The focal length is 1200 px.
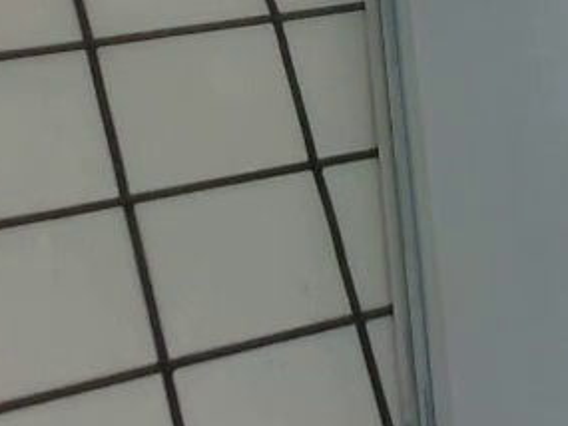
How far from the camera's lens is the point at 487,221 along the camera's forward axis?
1.126 ft

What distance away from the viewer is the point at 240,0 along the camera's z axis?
0.35 m

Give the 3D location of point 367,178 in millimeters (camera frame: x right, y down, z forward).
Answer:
(24, -10, 344)

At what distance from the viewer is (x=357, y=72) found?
35.5 cm

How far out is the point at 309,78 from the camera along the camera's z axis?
13.79 inches

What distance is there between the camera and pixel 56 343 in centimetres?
30.6

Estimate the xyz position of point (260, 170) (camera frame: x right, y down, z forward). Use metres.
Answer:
(-0.007, -0.012, 0.336)

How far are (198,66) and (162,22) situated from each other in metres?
0.02

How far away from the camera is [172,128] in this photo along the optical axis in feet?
1.10

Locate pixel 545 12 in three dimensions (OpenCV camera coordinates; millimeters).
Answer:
(80, -61, 364)

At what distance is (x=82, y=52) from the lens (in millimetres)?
336

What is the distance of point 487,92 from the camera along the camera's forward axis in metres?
0.35

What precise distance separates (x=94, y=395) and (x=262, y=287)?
5.2cm

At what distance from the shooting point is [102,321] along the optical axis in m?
0.31

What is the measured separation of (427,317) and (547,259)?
0.129 ft

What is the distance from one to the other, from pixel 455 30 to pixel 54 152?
0.12m

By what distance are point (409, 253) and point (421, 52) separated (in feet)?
0.21

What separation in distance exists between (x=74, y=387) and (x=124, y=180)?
0.06 metres
